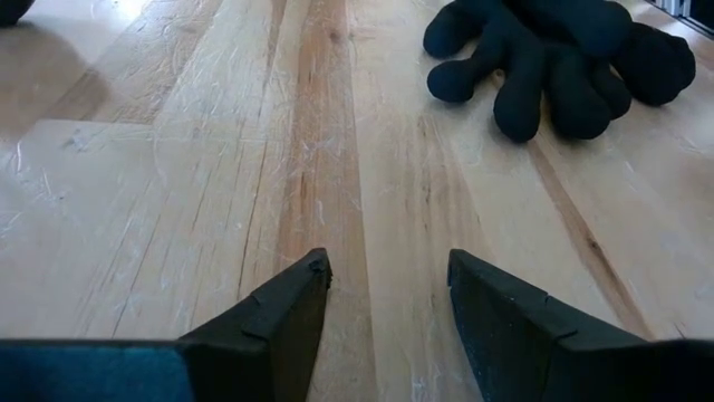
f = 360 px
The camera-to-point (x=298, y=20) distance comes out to 0.242m.
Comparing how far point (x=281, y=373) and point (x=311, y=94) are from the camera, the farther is point (x=311, y=94).
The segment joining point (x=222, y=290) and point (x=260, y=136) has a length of 0.073m.
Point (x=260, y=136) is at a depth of 0.154m.
